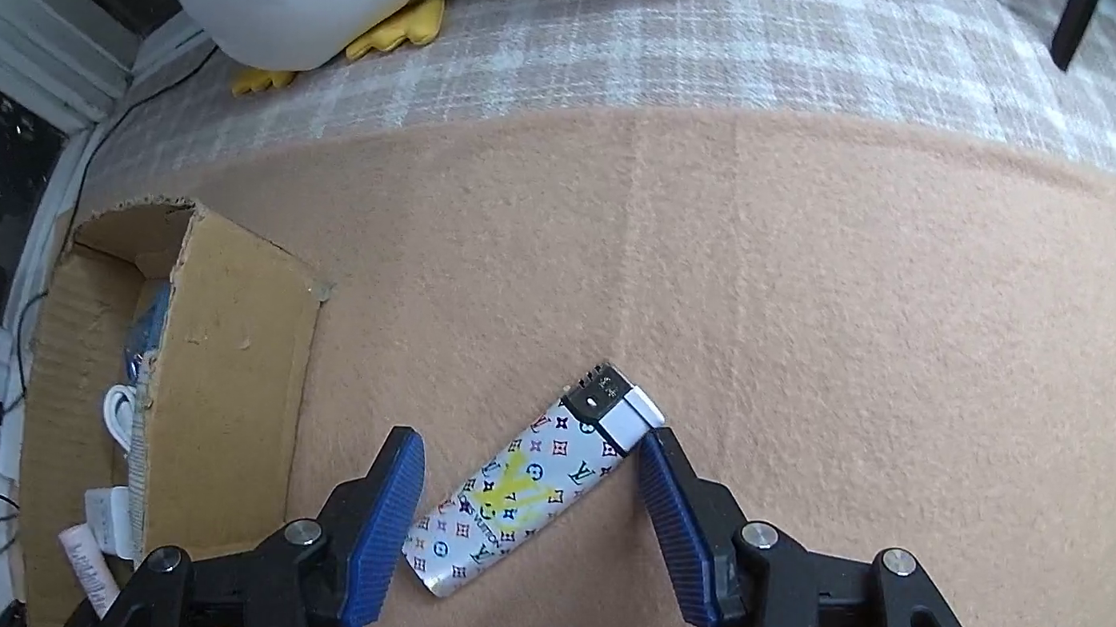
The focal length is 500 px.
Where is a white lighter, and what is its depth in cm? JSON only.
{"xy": [520, 495], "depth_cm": 12.1}
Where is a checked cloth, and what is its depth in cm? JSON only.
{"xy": [768, 27], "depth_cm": 15.1}
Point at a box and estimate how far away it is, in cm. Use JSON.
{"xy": [232, 363], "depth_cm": 12.9}
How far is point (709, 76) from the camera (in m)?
0.153
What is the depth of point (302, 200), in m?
0.195
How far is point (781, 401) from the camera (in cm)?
11.7
